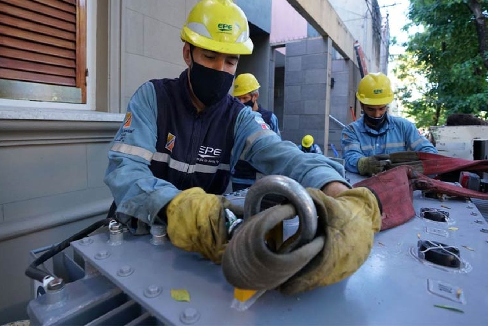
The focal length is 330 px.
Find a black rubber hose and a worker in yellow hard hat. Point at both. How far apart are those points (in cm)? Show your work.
Black rubber hose: at (58, 249), depth ≈ 71.8 cm
Worker in yellow hard hat: at (201, 139), depth ≈ 105.5 cm
Gap in the image plane ≈ 35.9 cm
Depth gap = 105.5 - 71.8 = 33.7 cm
Total distance = √(gap in the image plane² + depth gap²) = √(35.9² + 33.7²) = 49.2 cm
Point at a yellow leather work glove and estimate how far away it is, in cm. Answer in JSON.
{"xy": [340, 238], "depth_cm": 53.0}
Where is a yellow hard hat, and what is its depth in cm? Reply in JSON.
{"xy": [218, 27], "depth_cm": 97.8}
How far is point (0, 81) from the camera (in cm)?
128.7
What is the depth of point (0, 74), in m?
1.288
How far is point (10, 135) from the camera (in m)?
1.209
